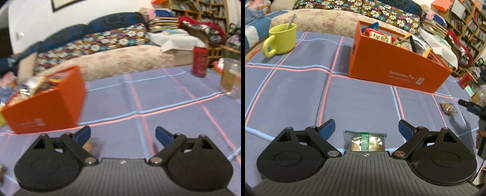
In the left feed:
Check if the red can at (199, 61) is closer to camera than point (175, 19). Answer yes or no.
yes
How far off is point (159, 130) from whoever took this picture? I need it in centimetres. No need to be exact. Number only.
12
How far is point (153, 44) away from the red can at (199, 61)? I need it in centimetres. No need to be exact. Number only.
82
